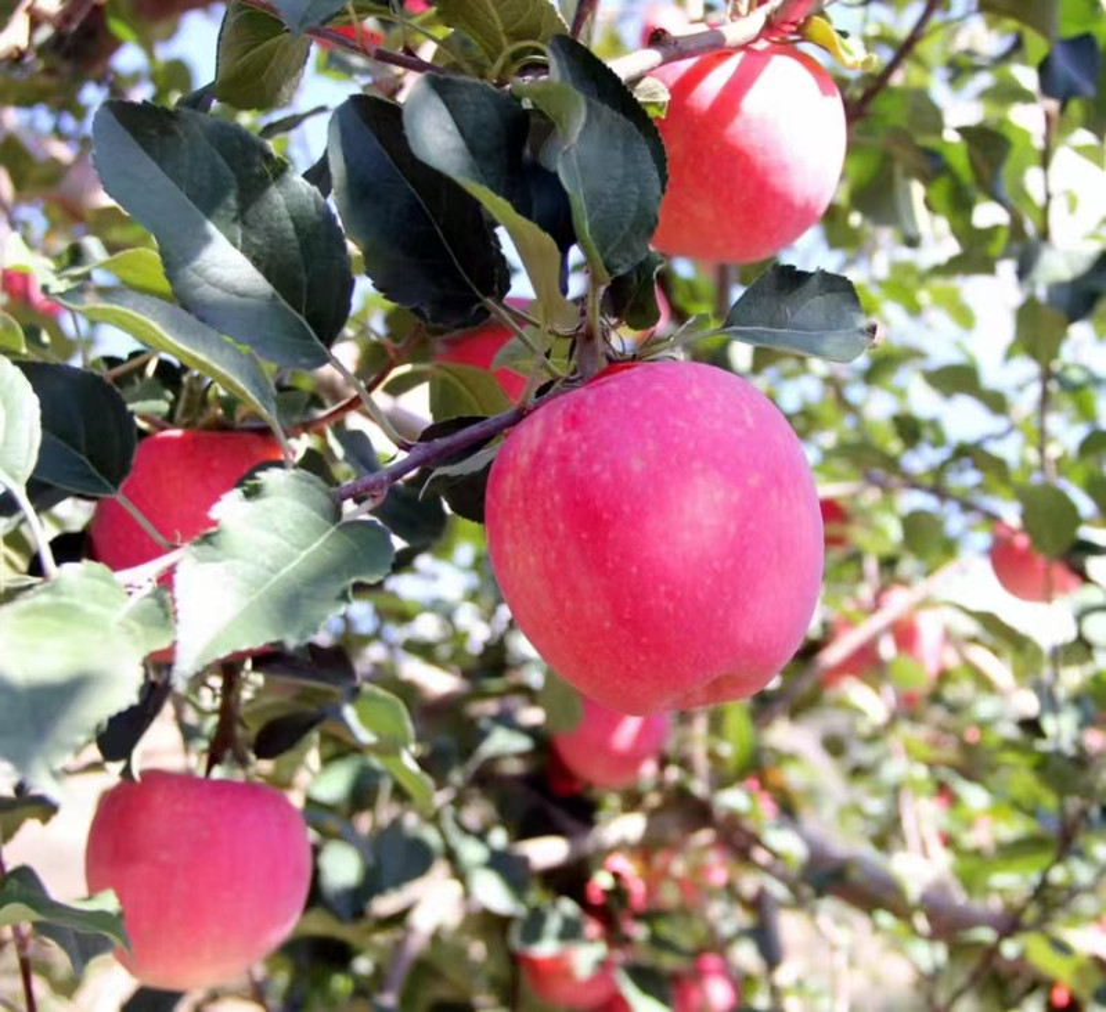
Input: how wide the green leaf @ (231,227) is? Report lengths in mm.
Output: 39
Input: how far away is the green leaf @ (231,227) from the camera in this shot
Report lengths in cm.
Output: 44.0
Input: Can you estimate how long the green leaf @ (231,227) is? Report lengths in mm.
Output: 78
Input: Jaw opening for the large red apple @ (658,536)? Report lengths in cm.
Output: 8.0
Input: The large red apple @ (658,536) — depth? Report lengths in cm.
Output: 41.7
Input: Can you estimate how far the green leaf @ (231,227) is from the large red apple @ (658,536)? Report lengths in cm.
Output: 12.7
